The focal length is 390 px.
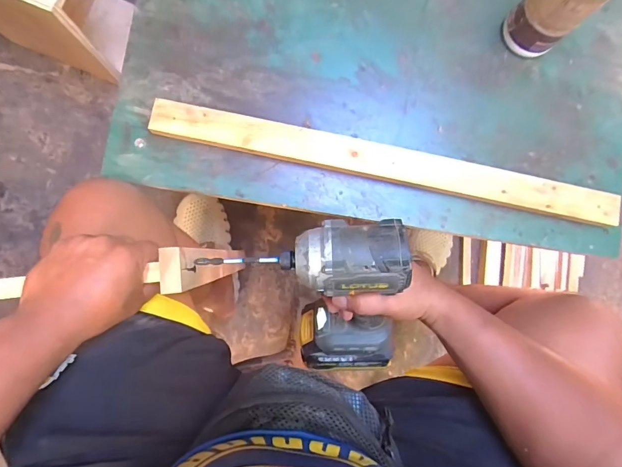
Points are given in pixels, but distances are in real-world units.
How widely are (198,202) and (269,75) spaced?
462 millimetres

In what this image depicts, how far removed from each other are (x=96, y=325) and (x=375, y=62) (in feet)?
1.47

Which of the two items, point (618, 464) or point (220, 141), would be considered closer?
point (618, 464)

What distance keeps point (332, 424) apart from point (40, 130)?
97.9cm

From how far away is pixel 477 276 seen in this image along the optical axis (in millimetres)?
979

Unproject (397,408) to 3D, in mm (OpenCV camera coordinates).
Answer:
(92, 187, 418)

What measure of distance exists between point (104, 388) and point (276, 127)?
33.1cm

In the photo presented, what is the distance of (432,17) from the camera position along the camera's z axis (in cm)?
52.2

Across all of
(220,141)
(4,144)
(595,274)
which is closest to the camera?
(220,141)

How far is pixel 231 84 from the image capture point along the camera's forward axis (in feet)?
1.63

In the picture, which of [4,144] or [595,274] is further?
[595,274]

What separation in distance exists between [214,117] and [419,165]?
0.857 feet

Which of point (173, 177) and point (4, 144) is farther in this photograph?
point (4, 144)

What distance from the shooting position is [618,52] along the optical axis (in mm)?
530

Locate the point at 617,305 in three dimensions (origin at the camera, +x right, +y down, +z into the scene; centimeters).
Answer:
(81.9, 19.1, 104.1)

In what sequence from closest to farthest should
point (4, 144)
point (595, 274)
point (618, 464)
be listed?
point (618, 464) < point (4, 144) < point (595, 274)

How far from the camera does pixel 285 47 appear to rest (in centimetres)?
50.8

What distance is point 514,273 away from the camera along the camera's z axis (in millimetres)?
970

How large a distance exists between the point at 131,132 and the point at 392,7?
0.38 meters

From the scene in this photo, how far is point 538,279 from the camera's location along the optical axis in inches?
37.07

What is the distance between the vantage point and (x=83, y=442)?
0.33 meters

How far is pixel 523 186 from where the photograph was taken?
497 mm

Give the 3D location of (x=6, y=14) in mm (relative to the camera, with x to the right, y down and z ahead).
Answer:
(-693, -498, 874)
